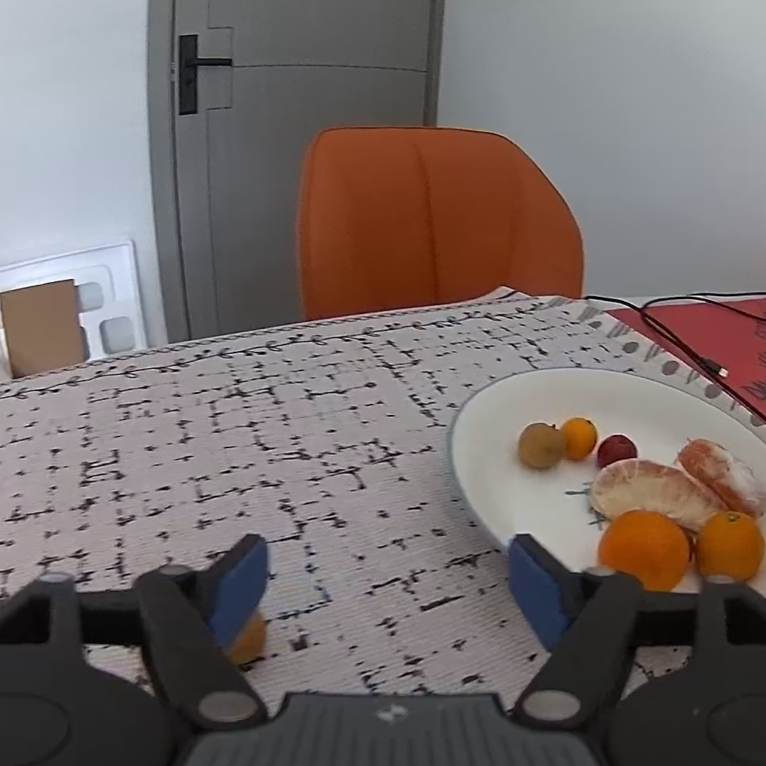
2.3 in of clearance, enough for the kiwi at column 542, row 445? Yes
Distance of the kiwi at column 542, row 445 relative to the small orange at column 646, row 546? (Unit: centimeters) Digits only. 9.8
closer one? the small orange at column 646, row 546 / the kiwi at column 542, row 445 small orange
